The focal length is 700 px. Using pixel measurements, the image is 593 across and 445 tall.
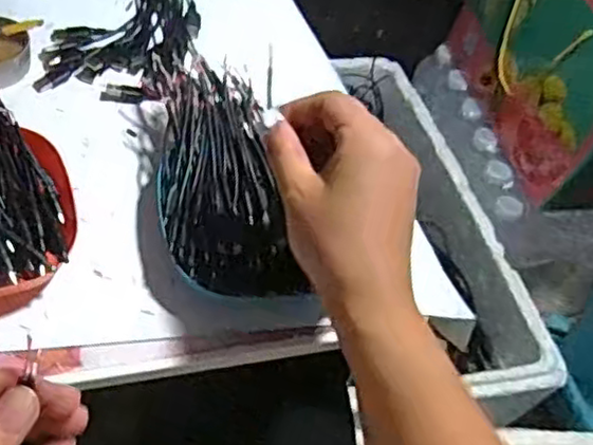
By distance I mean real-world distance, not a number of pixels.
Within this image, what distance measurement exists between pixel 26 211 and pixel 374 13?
753 millimetres

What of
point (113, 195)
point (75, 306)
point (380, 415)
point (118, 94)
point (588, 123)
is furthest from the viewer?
point (588, 123)

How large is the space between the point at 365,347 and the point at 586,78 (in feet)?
2.099

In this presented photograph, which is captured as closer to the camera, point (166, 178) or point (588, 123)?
point (166, 178)

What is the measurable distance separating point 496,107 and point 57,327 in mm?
768

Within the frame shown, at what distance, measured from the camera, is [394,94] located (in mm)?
1094

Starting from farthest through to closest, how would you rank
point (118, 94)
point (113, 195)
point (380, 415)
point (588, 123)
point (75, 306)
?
point (588, 123) > point (118, 94) > point (113, 195) > point (75, 306) > point (380, 415)

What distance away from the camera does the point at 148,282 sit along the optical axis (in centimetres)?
46.7

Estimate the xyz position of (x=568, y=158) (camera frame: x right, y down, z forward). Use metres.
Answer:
(0.303, -0.081, 0.936)

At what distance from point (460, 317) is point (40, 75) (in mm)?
365

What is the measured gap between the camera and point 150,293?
464mm

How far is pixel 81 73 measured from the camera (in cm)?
56.0

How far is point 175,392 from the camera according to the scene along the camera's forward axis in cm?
55.9

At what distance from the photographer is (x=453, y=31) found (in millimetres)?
1108

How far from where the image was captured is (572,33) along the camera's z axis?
894 millimetres

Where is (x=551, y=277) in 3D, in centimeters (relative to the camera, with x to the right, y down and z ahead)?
(35.0, 7.4, 117.1)

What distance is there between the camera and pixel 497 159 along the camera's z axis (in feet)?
3.370

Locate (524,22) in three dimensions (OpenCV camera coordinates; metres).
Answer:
(0.274, -0.255, 0.968)

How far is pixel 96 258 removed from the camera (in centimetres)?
46.9

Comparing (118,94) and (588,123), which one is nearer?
(118,94)

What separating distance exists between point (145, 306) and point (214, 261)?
0.179 ft

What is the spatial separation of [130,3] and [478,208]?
53.5 centimetres

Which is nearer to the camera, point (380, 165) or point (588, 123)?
point (380, 165)
